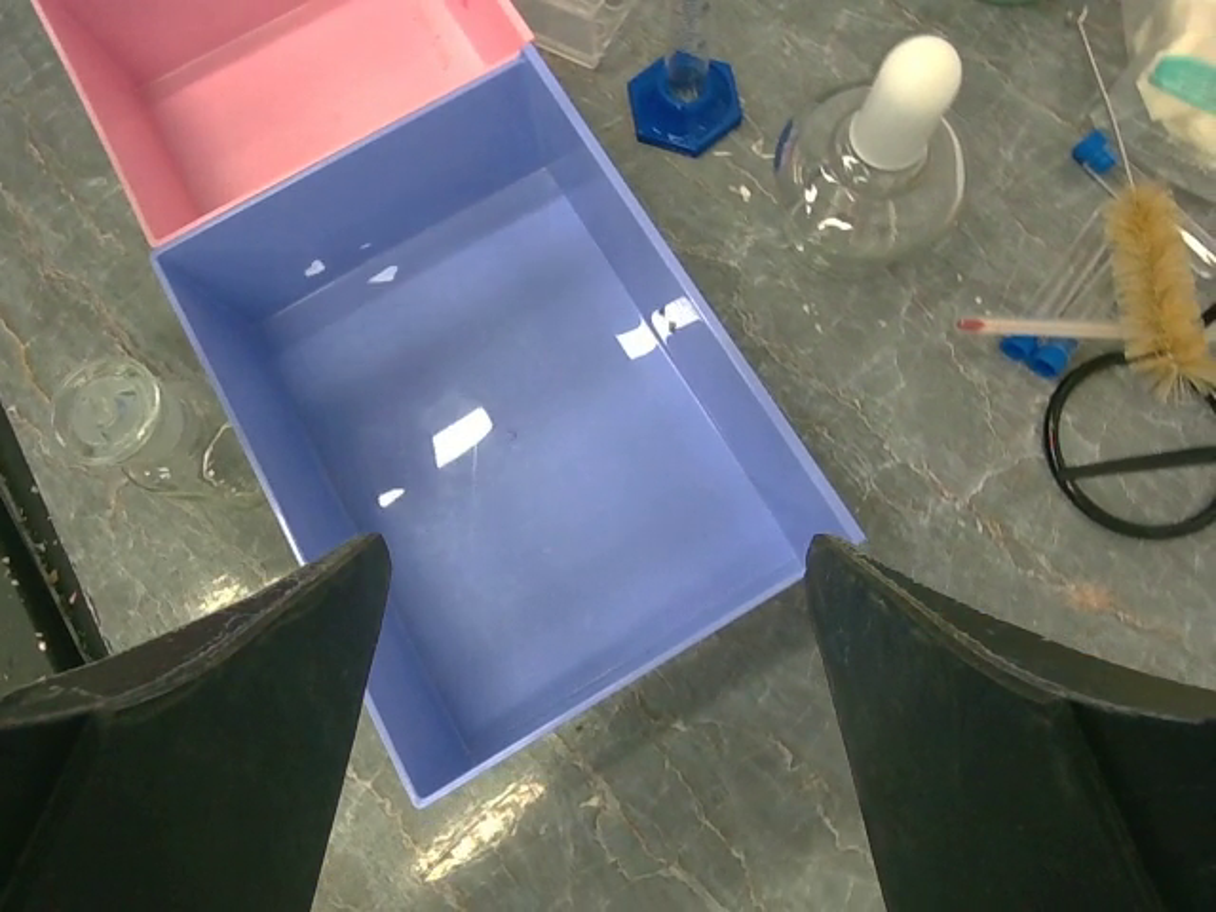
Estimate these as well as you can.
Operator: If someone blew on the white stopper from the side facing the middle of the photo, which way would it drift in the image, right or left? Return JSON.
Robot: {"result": "right"}
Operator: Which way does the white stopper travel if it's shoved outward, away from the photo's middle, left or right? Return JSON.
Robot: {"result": "right"}
